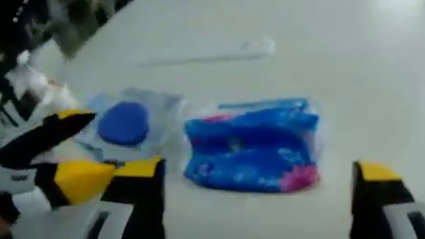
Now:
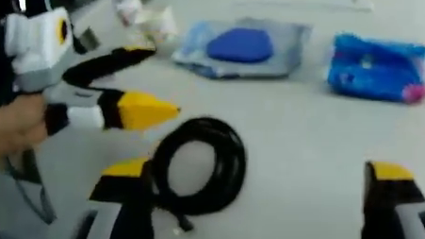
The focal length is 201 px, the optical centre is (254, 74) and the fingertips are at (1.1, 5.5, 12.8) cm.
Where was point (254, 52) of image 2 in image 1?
[132, 133]
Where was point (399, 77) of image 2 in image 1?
[276, 160]
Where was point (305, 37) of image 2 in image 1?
[174, 112]
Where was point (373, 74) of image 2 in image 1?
[242, 160]
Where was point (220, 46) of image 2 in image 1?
[106, 126]
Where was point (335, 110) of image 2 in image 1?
[193, 213]
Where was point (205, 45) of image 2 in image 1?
[97, 124]
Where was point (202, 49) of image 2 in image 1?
[94, 128]
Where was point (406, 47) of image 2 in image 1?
[285, 119]
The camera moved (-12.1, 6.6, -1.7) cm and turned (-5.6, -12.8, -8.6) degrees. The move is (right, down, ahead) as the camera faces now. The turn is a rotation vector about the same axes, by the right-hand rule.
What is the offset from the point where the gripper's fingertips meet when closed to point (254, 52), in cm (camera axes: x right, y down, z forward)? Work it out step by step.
Match in image 1: (132, 133)
Lens distortion: too large to triangulate
Depth ≈ 28.0 cm
Right of the camera = (x − centre x) × depth ÷ focal length = (254 − 254) × 28.0 ÷ 201 = 0.0 cm
Down from the camera = (y − centre y) × depth ÷ focal length = (52 − 74) × 28.0 ÷ 201 = -3.1 cm
Offset = (right, down, depth) − fingertips = (0.0, -3.1, 28.0) − (1.1, 5.5, 12.8) = (-1.1, -8.6, 15.2) cm
If I closed now, would that point be between the fingertips? no
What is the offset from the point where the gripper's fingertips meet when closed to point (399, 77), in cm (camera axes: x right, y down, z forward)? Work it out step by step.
Match in image 1: (276, 160)
Lens distortion: too large to triangulate
Depth ≈ 19.2 cm
Right of the camera ≈ 17.1 cm
Down from the camera ≈ 0.4 cm
Offset = (right, down, depth) − fingertips = (17.1, 0.4, 19.2) − (1.1, 5.5, 12.8) = (16.0, -5.1, 6.4) cm
If I closed now, would that point be between the fingertips? no
